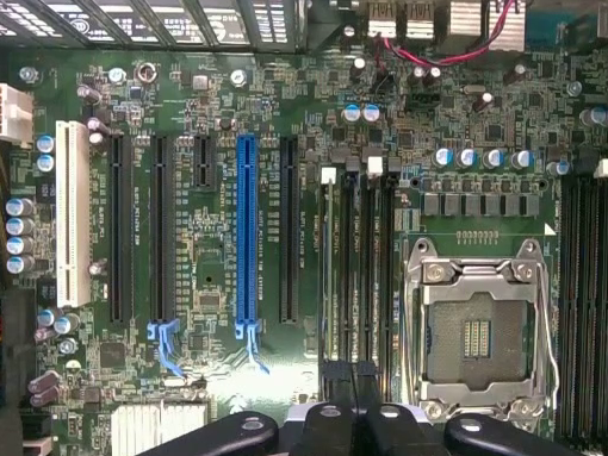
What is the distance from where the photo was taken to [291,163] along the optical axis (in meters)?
0.227

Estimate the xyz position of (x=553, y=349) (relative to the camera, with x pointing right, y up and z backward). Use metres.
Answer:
(0.130, -0.064, -0.236)

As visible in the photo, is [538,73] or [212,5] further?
[538,73]

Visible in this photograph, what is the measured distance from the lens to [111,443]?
9.42 inches

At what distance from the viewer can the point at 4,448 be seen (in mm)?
204

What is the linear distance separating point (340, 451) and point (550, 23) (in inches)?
9.05

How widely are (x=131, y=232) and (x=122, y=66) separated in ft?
0.269

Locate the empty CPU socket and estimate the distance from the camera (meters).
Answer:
(475,338), 0.235 meters

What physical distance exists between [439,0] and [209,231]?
154mm

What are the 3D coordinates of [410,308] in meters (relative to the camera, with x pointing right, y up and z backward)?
(0.054, -0.041, -0.235)

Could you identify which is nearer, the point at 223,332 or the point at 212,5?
the point at 212,5

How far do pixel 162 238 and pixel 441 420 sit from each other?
16.7 centimetres

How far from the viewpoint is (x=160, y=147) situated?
0.225 m

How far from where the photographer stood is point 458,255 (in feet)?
0.776

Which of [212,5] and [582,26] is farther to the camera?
[582,26]

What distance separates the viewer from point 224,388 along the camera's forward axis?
0.239 m

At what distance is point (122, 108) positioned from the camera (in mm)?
235

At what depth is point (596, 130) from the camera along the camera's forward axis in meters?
0.236
